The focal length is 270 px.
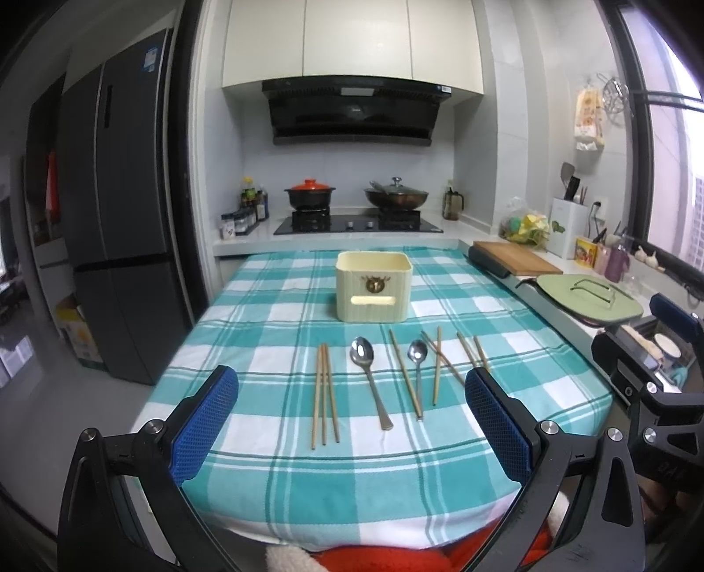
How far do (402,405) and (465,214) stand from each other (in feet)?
4.278

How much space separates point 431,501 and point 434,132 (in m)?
1.682

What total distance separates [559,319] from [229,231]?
1.167 metres

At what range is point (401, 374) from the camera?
0.435 m

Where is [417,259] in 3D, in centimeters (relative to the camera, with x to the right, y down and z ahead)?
(24.8, -11.4, 96.2)

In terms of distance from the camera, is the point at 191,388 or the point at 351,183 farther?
the point at 351,183

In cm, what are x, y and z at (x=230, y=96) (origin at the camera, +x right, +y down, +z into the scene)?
(-58.8, -96.7, 99.5)

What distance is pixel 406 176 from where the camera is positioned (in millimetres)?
1469

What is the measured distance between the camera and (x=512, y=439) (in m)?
0.066

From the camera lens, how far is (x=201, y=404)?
0.078 metres

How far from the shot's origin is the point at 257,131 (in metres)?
1.290

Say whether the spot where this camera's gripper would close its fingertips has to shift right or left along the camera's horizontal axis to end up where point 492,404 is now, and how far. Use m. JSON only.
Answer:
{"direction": "right", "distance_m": 0.052}

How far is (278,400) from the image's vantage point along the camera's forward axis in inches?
14.99

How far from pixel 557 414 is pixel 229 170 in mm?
1458

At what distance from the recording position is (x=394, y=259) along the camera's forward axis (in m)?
0.643

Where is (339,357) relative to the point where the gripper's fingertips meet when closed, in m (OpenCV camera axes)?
(-0.018, 0.085, 0.350)

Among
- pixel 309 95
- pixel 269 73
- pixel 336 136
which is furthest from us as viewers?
pixel 336 136

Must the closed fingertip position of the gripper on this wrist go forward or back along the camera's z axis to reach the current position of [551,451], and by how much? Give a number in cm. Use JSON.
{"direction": "back", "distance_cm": 7.9}

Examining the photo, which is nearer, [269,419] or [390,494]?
[390,494]

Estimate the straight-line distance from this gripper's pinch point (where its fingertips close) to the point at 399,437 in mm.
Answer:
255

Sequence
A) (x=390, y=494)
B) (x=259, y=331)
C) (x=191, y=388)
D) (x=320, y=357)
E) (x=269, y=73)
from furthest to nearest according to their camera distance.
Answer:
(x=269, y=73) → (x=259, y=331) → (x=320, y=357) → (x=191, y=388) → (x=390, y=494)

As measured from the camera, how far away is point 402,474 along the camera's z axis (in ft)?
0.868

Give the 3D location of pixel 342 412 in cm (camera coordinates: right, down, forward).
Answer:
(-1.0, 17.4, 36.3)

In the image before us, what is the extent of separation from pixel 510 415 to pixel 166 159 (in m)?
1.142

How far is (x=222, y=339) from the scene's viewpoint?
52.0 centimetres

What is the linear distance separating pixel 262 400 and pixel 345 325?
254 mm
